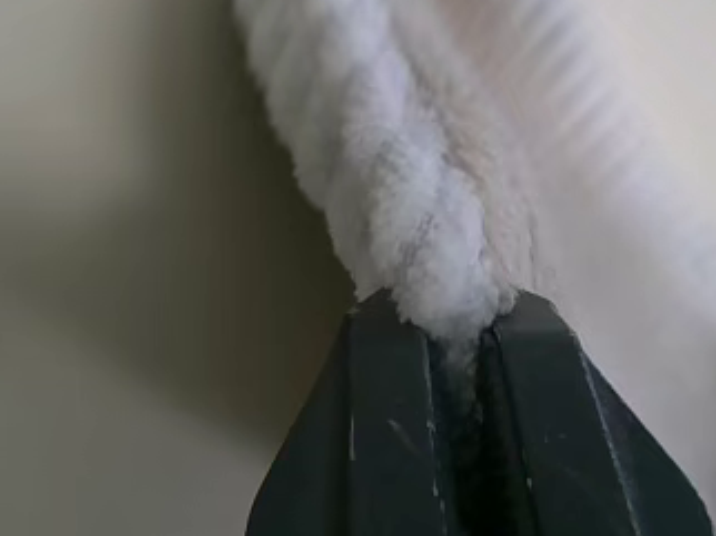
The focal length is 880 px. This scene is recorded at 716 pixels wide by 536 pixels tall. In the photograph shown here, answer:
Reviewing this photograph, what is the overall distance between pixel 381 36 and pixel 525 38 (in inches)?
2.50

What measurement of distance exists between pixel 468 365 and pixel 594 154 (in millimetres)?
110

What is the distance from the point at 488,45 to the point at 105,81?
0.243 feet

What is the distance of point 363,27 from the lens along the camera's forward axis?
3.89 inches

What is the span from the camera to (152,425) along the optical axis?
0.092 meters

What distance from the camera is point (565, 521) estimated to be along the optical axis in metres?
0.062

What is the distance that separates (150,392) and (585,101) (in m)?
0.112

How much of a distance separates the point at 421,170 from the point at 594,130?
99mm

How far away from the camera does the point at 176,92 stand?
10.4 cm

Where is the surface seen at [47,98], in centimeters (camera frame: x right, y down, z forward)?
(-3.4, -1.8, 9.5)

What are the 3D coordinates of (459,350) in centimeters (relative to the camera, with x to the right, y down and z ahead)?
(0.9, 0.7, 7.9)

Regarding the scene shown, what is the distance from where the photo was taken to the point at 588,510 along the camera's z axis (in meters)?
0.063

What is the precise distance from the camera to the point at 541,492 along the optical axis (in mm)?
64

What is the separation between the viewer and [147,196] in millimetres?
99

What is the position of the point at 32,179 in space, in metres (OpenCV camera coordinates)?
(-0.034, -0.009, 0.092)

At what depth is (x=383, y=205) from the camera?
0.086 meters

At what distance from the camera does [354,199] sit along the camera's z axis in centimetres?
9.1
